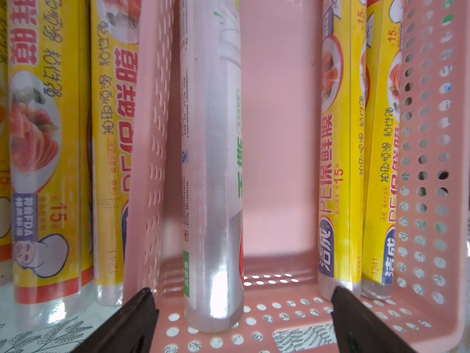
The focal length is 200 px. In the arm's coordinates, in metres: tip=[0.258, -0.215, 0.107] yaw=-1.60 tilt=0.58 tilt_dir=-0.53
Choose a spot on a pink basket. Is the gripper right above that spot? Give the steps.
Pink basket: pixel (422, 311)
Going straight down, the gripper lands at: (226, 259)
Error right in the picture ≈ 0.179 m
Error up in the picture ≈ -0.059 m
Picture right, in the arm's axes = (cos(yaw), sin(yaw)) = (cos(-1.60), sin(-1.60)) = (-0.029, -1.000)
Picture up, in the arm's axes = (-sin(yaw), cos(yaw)) = (1.000, -0.029)
Move = error right * picture right + error up * picture up = 0.179 * (-0.029, -1.000) + (-0.059) * (1.000, -0.029) = (-0.064, -0.177) m
New position = tip + move = (0.258, -0.215) + (-0.064, -0.177) = (0.194, -0.392) m
Length of the move = sqrt((-0.064)^2 + (-0.177)^2) = 0.188 m
Lined up (within 0.02 m)? 0.188 >= 0.02, so no
